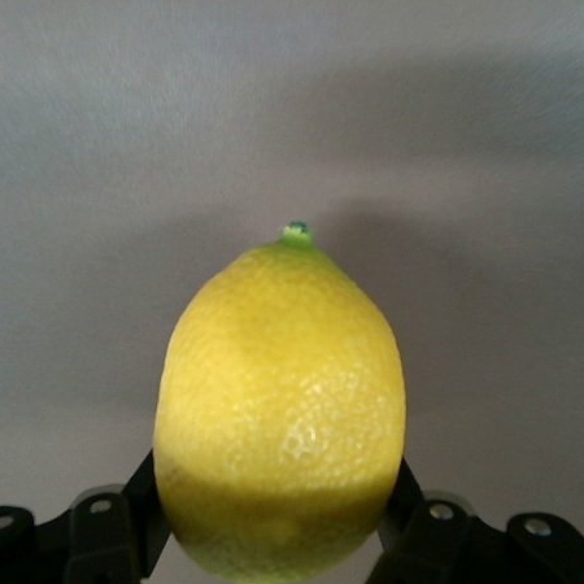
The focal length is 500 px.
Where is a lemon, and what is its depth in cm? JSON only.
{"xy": [278, 427], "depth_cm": 10.1}
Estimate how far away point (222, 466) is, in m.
0.10
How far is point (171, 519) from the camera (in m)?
0.12
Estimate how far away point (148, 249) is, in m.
0.20
